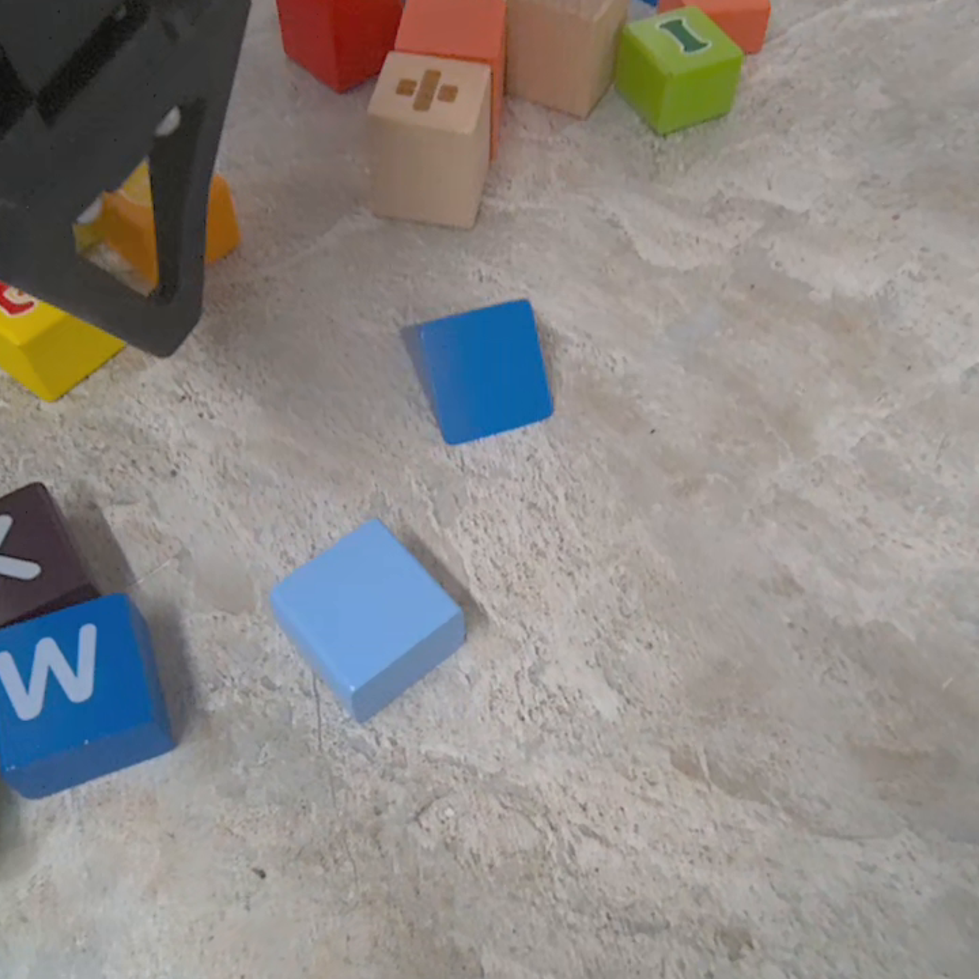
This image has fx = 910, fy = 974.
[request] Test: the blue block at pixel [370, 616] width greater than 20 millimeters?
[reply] Yes
